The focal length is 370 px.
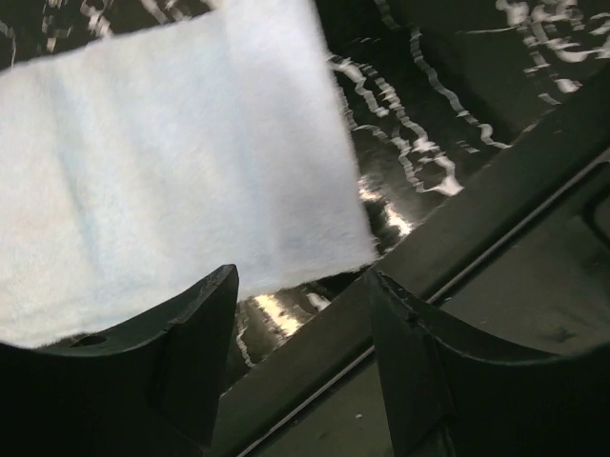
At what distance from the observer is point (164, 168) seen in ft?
0.749

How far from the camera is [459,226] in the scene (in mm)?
220

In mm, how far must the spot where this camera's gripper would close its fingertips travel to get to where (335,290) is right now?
86

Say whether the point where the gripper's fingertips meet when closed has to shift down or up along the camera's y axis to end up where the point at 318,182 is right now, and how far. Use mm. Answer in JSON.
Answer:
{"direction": "up", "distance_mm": 50}

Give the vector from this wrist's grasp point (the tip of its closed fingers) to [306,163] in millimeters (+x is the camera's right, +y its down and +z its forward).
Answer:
(2, -62, 80)

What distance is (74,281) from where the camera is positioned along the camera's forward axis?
0.783 ft

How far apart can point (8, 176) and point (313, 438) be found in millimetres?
262

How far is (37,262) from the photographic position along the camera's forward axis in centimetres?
24.3

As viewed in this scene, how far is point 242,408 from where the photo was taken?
24.4 cm

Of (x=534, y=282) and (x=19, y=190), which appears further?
(x=19, y=190)

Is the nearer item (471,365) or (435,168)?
(471,365)

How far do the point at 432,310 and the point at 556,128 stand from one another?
0.175 m

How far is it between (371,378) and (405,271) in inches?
2.74

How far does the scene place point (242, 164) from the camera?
0.223 metres

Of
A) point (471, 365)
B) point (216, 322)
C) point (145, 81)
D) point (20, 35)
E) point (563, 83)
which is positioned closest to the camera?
point (471, 365)

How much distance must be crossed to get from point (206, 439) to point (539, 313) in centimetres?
19.5

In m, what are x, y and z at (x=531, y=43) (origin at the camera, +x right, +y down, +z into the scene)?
(0.129, -0.108, 0.210)

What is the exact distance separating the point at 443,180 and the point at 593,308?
0.110m

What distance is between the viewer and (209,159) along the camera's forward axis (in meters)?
0.226

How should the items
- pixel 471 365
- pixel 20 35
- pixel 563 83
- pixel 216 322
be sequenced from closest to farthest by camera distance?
pixel 471 365
pixel 216 322
pixel 563 83
pixel 20 35

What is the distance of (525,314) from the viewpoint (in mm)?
213

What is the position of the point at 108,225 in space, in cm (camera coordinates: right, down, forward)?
(-12.6, -0.4, 23.4)

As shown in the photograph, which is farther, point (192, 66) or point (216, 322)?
point (192, 66)

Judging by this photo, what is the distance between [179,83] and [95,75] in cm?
5.5

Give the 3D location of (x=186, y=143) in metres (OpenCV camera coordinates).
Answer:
(-0.074, -0.054, 0.227)

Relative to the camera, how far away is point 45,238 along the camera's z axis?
24.2cm

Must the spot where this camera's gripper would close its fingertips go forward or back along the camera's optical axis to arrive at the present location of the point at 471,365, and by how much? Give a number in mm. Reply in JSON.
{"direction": "back", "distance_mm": 89}
